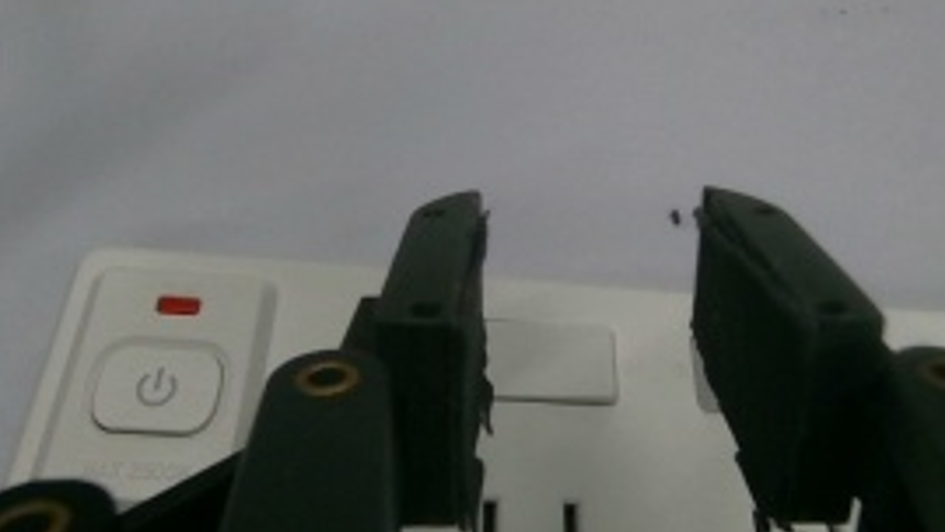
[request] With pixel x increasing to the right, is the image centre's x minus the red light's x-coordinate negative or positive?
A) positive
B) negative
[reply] A)
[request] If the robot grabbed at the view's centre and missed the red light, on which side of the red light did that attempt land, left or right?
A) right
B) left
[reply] A)
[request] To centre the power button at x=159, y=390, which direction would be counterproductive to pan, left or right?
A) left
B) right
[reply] B)
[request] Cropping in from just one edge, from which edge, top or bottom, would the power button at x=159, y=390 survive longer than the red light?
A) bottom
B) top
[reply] B)
